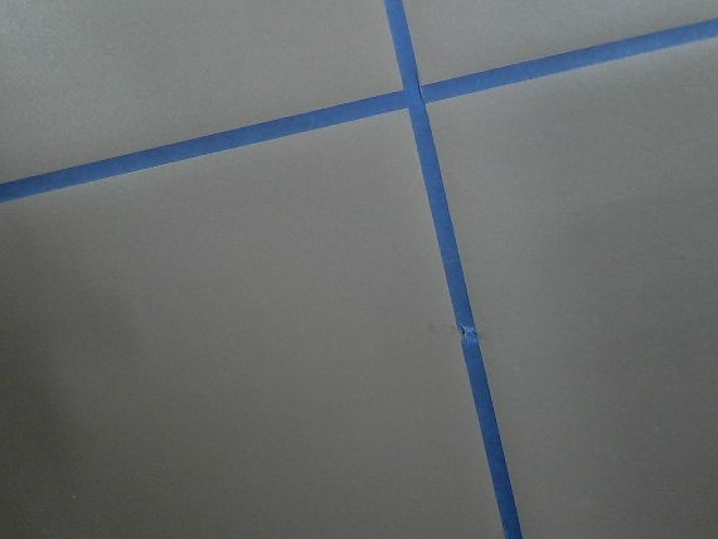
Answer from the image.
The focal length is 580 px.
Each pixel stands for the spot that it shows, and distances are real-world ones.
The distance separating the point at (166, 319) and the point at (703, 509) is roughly 33 centimetres.
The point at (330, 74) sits 33 centimetres from the camera.
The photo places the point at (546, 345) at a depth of 33 centimetres.
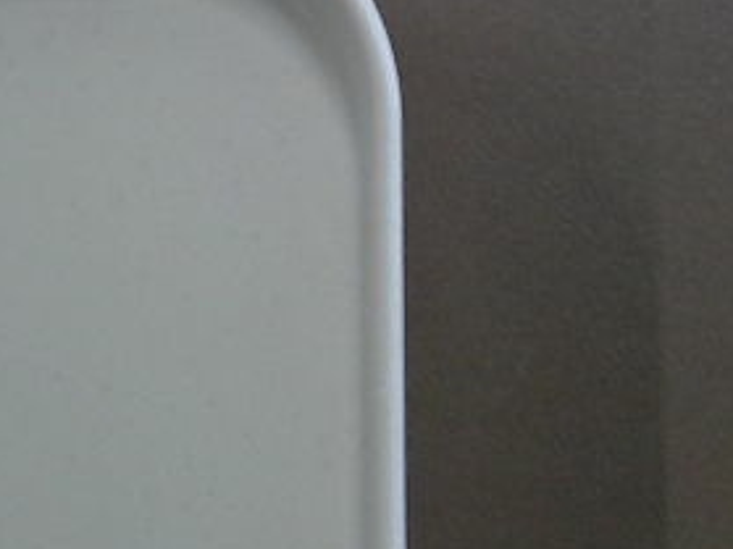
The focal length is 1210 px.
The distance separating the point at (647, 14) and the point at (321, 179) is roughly 5 centimetres.
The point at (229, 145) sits 17 centimetres from the camera.
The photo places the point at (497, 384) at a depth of 17 centimetres.
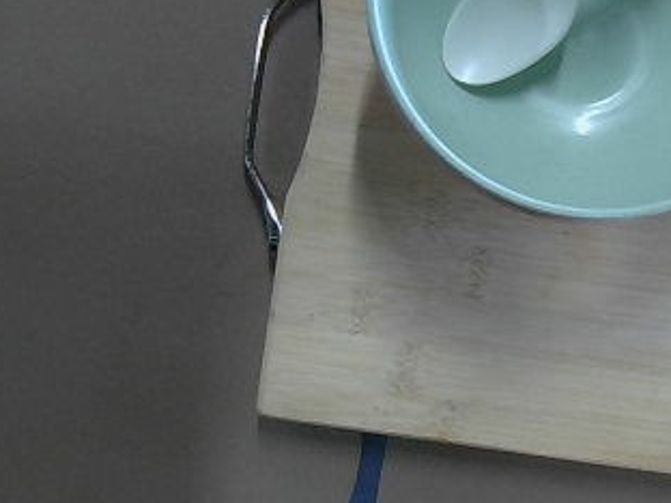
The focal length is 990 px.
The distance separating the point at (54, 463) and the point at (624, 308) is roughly 21 centimetres.
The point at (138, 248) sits 37 centimetres from the camera.
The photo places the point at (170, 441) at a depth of 37 centimetres.
